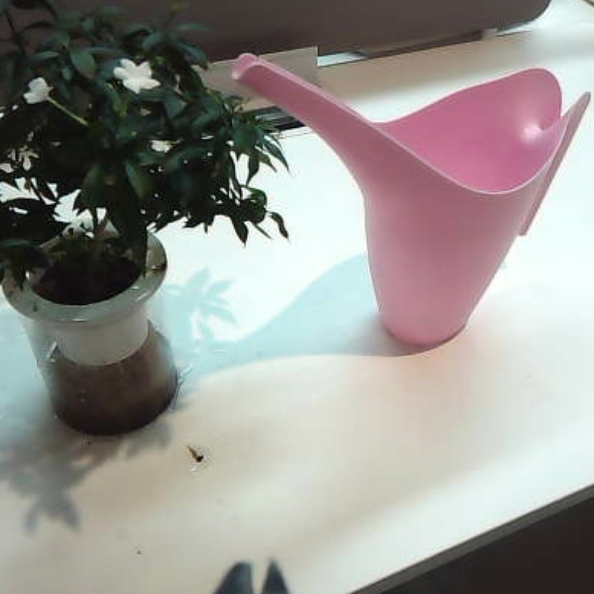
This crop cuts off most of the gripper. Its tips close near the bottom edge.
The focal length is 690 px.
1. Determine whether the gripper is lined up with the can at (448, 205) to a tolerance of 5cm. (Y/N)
N.
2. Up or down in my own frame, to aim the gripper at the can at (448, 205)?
Down.
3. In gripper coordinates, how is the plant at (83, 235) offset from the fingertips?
16.5cm to the left / 11.0cm down / 38.9cm forward.
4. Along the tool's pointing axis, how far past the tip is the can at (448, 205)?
Approx. 40.2cm.
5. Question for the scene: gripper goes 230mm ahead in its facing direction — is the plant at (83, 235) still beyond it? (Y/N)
Y.
